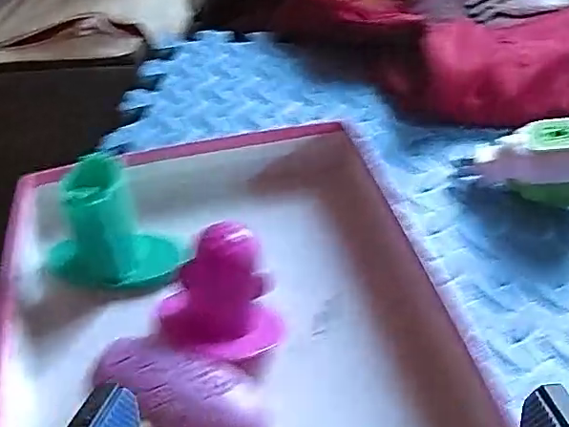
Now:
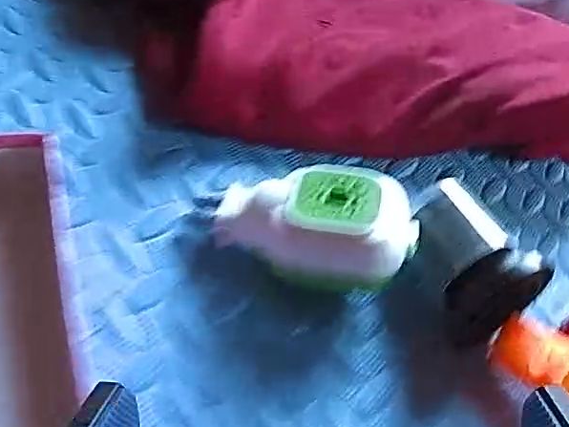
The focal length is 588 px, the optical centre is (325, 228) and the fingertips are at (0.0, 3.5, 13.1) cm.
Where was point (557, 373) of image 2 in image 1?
out of view
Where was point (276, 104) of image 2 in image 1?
[492, 96]
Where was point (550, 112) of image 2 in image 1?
out of view
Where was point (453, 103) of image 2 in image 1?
out of view
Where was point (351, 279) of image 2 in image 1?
out of view
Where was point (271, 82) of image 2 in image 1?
[485, 81]
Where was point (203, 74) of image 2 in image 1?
[436, 82]
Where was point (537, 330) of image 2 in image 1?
out of view
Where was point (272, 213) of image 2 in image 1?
[517, 150]
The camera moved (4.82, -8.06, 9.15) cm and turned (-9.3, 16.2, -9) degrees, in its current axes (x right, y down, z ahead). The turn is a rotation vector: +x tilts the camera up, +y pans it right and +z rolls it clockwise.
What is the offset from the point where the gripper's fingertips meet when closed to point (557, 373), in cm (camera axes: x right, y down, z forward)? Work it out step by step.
Match in image 1: out of view, so can't triangulate
Depth by eye ≈ 24.4 cm
Right of the camera ≈ 10.4 cm
Down from the camera ≈ 6.5 cm
Offset = (right, down, depth) − fingertips = (10.4, 6.5, 24.4) − (0.0, 3.5, 13.1) = (10.4, 3.0, 11.3) cm
Would closing now pinch that exact spot? no
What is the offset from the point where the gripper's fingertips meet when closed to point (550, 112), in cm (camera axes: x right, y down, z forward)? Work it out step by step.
Match in image 1: out of view, so can't triangulate
Depth by eye ≈ 33.3 cm
Right of the camera ≈ 13.6 cm
Down from the camera ≈ -7.1 cm
Offset = (right, down, depth) − fingertips = (13.6, -7.1, 33.3) − (0.0, 3.5, 13.1) = (13.6, -10.6, 20.2) cm
Would closing now pinch that exact spot? no
